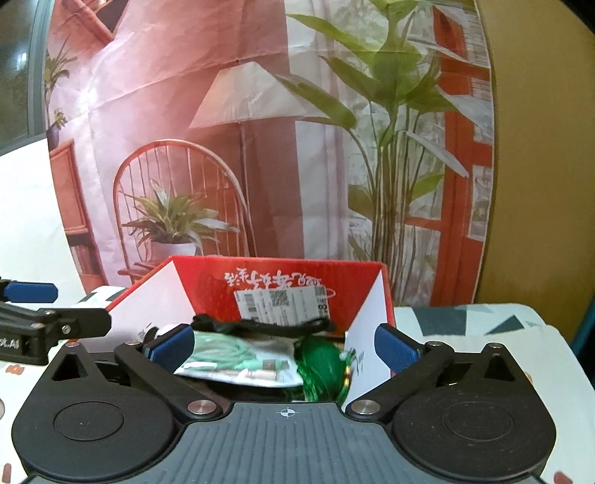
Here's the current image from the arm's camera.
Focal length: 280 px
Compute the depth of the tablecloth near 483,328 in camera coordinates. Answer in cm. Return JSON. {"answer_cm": 36.7}
